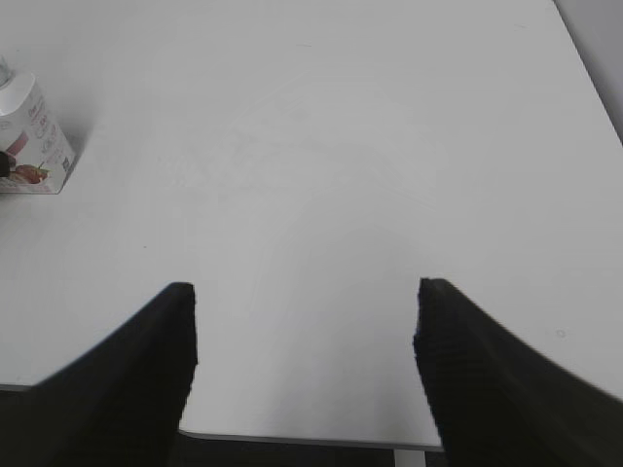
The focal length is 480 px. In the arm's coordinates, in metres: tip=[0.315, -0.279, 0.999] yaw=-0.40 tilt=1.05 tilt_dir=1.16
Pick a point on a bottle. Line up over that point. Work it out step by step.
Bottle: pixel (37, 156)
Spot straight below the gripper: (299, 465)
Error right in the image ≈ -0.214 m
Error up in the image ≈ 0.224 m
Image right, in the arm's axes = (cos(yaw), sin(yaw)) = (cos(-0.40), sin(-0.40)) = (0.921, -0.389)
Image up, in the arm's axes = (-sin(yaw), cos(yaw)) = (0.389, 0.921)
Move = error right · image right + error up · image up = -0.214 · (0.921, -0.389) + 0.224 · (0.389, 0.921) = (-0.110, 0.290) m
Target = tip + move = (0.315, -0.279) + (-0.110, 0.290) = (0.205, 0.011) m
Distance to move = √((-0.110)² + 0.290²) = 0.310 m
Lined up before moving (within 0.02 m)? 0.310 ≥ 0.02, so no
